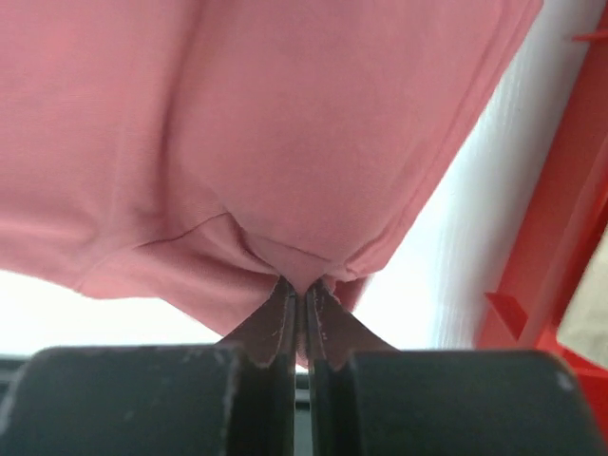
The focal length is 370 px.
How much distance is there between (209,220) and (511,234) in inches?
6.95

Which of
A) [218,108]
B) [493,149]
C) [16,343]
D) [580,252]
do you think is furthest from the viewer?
[16,343]

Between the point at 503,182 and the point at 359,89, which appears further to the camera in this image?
the point at 503,182

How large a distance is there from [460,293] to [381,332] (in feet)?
0.193

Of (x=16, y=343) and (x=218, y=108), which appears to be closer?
(x=218, y=108)

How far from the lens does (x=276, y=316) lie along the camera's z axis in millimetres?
96

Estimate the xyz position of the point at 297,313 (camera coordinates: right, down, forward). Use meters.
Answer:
(-0.001, 0.022, 0.103)

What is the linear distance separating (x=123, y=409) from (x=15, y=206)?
217 millimetres

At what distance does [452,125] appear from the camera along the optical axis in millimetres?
163

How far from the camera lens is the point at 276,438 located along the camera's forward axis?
63 mm

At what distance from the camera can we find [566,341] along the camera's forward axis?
0.484ft

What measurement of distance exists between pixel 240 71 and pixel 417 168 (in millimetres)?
89

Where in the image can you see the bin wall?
(560,218)

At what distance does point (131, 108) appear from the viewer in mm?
171

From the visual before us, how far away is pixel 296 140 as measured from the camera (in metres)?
0.166

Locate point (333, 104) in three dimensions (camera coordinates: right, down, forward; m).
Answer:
(0.014, -0.055, 0.159)

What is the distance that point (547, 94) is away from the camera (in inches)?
7.48

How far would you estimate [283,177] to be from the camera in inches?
6.63
